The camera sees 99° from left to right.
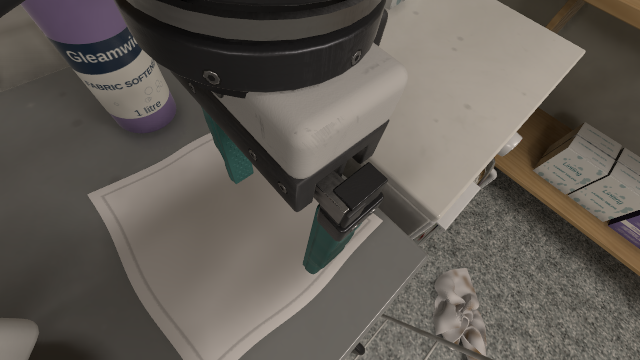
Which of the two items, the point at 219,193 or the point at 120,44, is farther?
the point at 219,193

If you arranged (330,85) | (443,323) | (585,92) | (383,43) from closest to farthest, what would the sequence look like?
(330,85)
(383,43)
(443,323)
(585,92)

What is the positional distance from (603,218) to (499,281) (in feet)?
1.602

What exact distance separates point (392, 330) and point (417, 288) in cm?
20.2

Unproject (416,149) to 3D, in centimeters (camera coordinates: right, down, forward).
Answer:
(14.8, -4.7, 42.1)

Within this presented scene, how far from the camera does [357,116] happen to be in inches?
2.54

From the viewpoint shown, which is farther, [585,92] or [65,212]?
[585,92]

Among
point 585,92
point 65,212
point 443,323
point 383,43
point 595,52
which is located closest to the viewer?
point 65,212

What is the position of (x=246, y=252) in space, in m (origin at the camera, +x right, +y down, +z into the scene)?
(-0.086, 0.085, 0.320)

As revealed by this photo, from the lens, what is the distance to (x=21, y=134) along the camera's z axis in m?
0.361

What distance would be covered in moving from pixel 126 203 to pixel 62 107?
19.3cm

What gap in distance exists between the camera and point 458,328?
103.9 centimetres

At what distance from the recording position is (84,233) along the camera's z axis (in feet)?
1.020

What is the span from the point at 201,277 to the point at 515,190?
163.6 centimetres

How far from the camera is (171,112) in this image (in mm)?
386

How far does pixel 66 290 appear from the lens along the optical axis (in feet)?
0.927

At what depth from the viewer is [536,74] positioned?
545 millimetres

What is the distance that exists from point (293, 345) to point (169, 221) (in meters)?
0.200

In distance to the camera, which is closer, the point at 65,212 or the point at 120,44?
the point at 120,44

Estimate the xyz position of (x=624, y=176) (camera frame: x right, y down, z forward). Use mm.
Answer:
(1161, -13, 1044)

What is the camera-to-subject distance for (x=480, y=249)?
126.8 centimetres

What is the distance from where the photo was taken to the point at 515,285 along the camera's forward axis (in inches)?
47.45

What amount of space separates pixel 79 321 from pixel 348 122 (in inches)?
14.02
